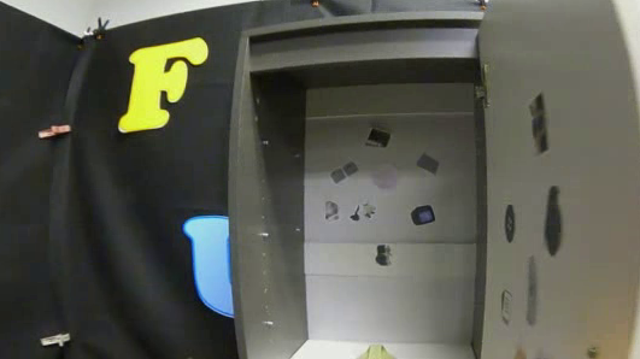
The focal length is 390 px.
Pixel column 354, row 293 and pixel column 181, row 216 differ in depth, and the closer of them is pixel column 354, row 293.
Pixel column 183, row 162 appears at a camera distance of 1033mm.
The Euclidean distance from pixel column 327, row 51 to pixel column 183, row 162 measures 622mm.
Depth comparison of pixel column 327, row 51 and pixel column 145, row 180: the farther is pixel column 145, row 180.
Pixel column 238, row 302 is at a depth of 516mm.
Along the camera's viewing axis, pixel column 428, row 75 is 664mm out.
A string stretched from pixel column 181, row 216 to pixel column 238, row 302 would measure 565mm.
